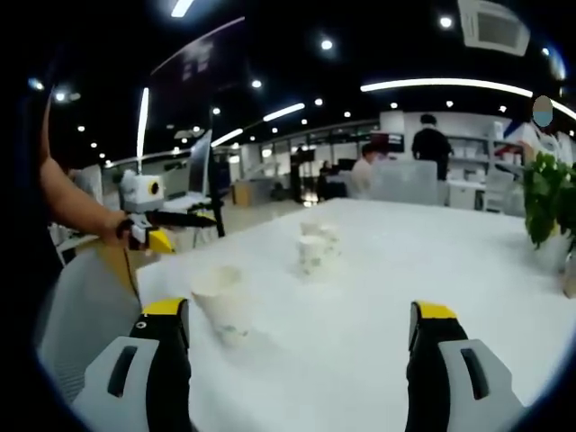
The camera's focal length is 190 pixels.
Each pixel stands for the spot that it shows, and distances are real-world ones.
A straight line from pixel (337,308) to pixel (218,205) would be 669 millimetres long.
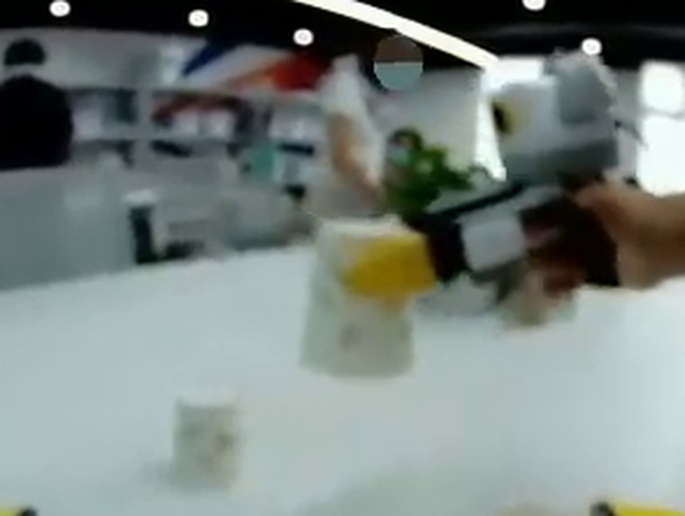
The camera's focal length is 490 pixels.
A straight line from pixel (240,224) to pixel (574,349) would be 2576 millimetres long.
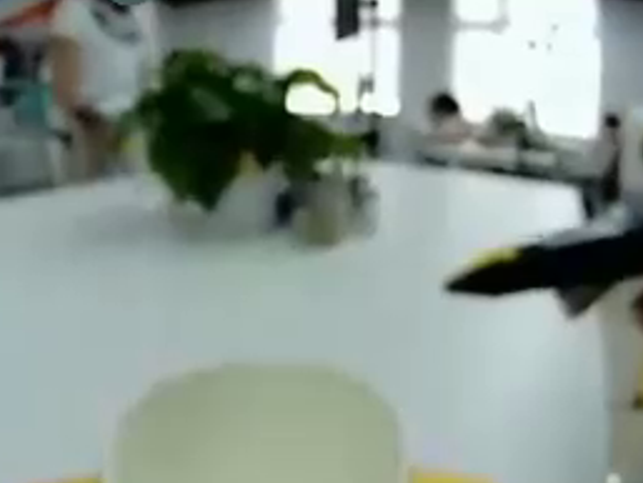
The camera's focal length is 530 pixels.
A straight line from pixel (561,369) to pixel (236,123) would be 532 millimetres long.
